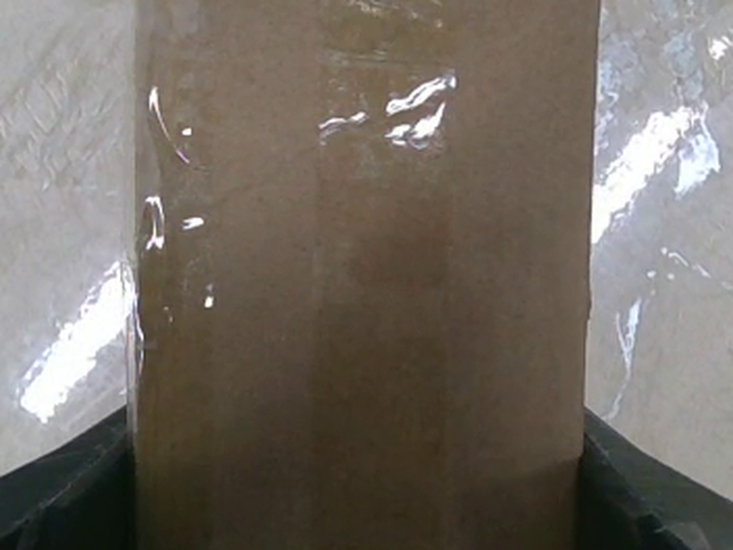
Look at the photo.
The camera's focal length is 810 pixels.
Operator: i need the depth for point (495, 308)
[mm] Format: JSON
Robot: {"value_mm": 105}
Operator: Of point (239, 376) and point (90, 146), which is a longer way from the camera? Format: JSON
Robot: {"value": "point (90, 146)"}
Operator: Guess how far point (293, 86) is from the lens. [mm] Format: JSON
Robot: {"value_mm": 103}
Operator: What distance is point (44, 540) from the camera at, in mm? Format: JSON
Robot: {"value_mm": 86}
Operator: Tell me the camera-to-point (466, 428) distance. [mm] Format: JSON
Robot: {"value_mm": 106}
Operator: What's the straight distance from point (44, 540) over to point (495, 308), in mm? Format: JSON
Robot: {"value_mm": 59}
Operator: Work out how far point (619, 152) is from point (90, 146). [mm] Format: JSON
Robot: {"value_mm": 190}
